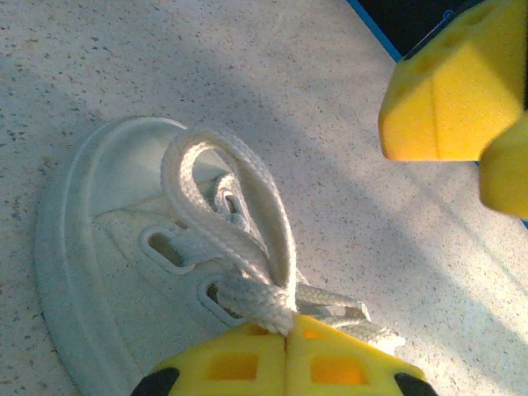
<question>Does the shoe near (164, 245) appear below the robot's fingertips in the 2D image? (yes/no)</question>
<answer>No</answer>
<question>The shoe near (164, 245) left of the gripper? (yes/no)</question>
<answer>Yes</answer>
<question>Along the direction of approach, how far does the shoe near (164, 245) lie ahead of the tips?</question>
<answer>0.041 m</answer>
